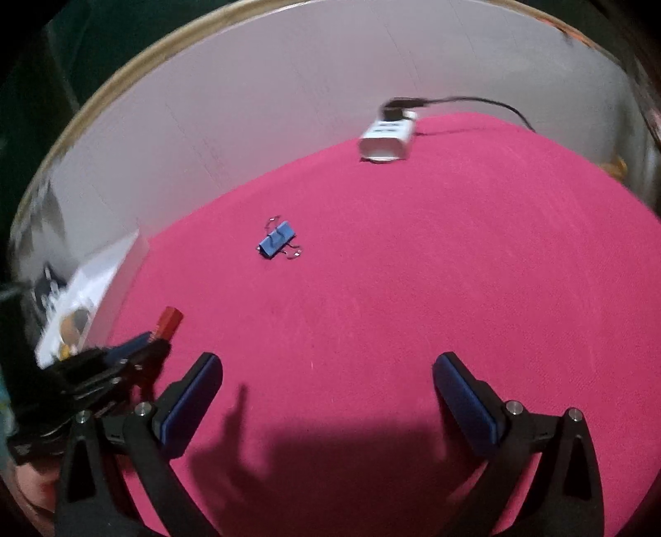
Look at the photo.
Which one is less deep in the scene, the point at 527,397 or the point at 146,283? Use a full sentence.
Of the point at 527,397 and the point at 146,283, the shallower in depth is the point at 527,397.
Of the point at 321,246 and the point at 157,444, which is a longer way from the camera? Use a full sentence.
In this photo, of the point at 321,246 and the point at 157,444, the more distant one is the point at 321,246.
Between the point at 362,343 and the point at 482,188, how much farther out is the latter? Use a full sentence.
The depth gap between the point at 362,343 and the farther point at 482,188 is 5.6 cm.
How much distance separates the camera from the point at 284,404? Use a full sentence.
The camera sees the point at 284,404 at a depth of 13.4 cm.
Could you work out the distance between the point at 482,188 and the point at 321,246? Use a full sentence.
The segment joining the point at 482,188 and the point at 321,246 has a length of 16.7 cm.
